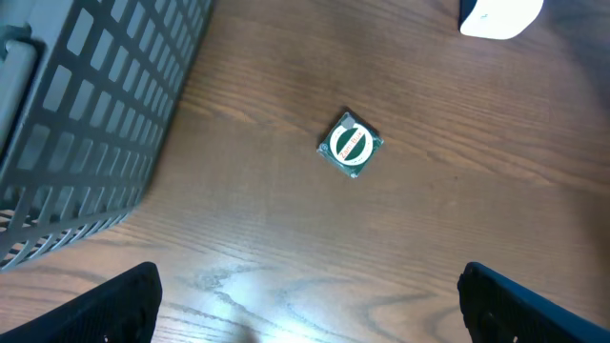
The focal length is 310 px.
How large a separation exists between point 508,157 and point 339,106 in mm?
258

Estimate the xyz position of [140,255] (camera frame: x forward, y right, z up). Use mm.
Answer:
(397, -215, -109)

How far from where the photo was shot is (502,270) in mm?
433

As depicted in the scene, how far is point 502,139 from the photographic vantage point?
17.68 inches

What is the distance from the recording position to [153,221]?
1.318ft

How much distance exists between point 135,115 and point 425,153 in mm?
361

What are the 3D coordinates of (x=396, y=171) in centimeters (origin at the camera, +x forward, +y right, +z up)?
(43.3, 12.4, 0.0)

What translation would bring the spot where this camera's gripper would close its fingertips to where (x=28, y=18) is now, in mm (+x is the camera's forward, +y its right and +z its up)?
(52, -133, 107)

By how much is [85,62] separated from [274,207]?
27.3 cm

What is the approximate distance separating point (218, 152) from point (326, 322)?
0.877ft

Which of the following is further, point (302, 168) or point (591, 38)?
point (591, 38)

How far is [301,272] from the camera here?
41.1 centimetres

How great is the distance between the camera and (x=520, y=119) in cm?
45.4

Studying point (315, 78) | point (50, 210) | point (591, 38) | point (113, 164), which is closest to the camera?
point (50, 210)

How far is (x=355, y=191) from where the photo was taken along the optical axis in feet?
1.398

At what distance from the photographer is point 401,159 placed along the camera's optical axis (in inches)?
17.11

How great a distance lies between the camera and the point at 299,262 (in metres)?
0.412

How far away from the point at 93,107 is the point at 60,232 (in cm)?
9.4

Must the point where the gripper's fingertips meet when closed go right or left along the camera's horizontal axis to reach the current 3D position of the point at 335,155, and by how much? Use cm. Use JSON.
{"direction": "right", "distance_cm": 3.8}

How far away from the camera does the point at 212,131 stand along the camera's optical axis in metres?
0.417

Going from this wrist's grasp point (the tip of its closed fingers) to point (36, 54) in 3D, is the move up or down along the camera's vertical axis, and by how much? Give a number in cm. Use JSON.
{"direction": "up", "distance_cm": 9.0}

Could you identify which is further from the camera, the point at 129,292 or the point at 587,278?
the point at 587,278

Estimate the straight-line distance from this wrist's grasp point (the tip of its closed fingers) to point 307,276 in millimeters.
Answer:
333

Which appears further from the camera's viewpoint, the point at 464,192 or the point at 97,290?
the point at 464,192

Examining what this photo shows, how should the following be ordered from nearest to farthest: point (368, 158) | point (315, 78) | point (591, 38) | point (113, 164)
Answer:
point (113, 164)
point (368, 158)
point (315, 78)
point (591, 38)

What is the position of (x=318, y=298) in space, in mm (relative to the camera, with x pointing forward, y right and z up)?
(410, 15, -169)

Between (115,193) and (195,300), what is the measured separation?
18.3cm
